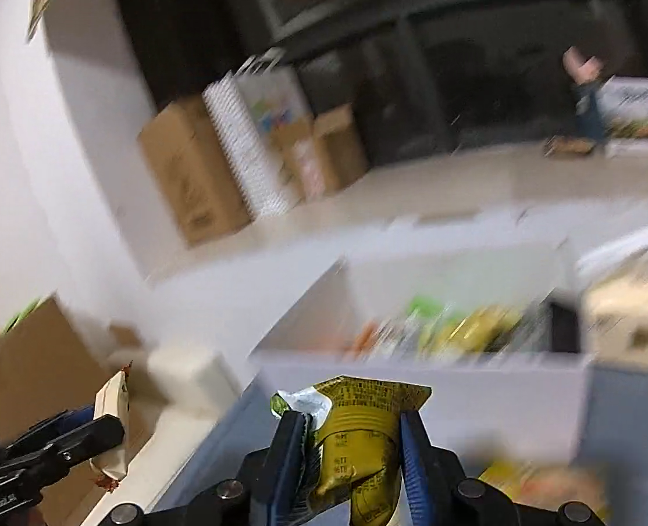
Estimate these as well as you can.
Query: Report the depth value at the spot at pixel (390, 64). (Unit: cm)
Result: Approximately 90.6 cm.
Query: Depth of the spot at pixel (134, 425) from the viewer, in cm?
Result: Approximately 82.2 cm.
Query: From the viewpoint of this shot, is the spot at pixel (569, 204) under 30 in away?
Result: Yes.
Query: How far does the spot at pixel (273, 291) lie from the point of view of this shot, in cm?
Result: Approximately 69.6 cm.
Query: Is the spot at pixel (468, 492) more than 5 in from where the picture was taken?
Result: No.
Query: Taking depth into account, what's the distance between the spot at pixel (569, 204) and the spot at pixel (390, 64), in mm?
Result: Approximately 734 mm.
